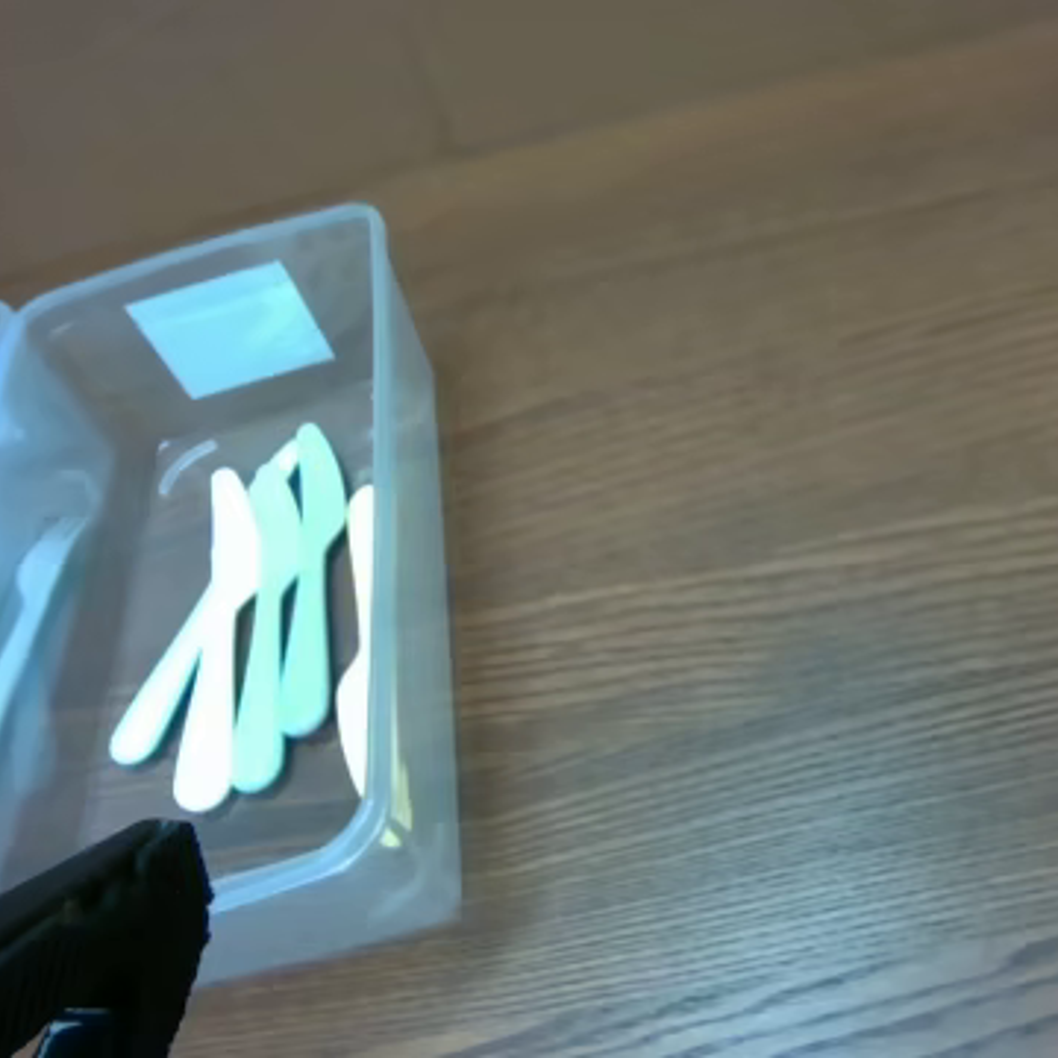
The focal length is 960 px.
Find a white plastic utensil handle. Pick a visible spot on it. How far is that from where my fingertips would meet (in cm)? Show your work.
Where the fingertips would meet: pixel (638, 875), depth ≈ 9.5 cm
White plastic utensil handle: pixel (151, 715), depth ≈ 40.6 cm
Ahead = object depth − fingertip depth = 40.6 − 9.5 = 31.1 cm
Right of the fingertips ≈ -20.9 cm
Down from the fingertips ≈ 4.7 cm
Straight-line distance = √(ahead² + right² + down²) = √(31.1² + (-20.9)² + 4.7²) = 37.8 cm
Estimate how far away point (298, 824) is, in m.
0.37
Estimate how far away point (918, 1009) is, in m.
0.29
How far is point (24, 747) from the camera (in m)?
0.42
